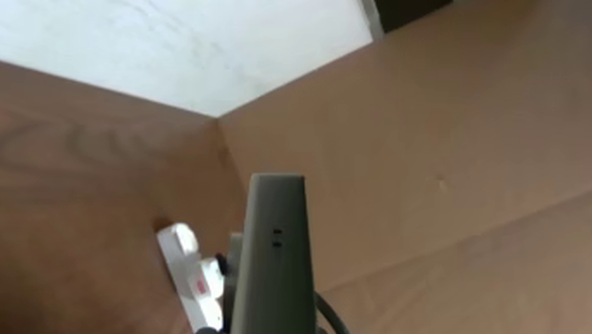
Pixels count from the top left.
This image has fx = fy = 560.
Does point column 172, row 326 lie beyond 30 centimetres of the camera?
Yep
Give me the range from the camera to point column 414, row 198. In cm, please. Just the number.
106.4
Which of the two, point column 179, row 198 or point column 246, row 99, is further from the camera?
point column 246, row 99
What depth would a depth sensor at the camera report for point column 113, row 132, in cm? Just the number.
72.9
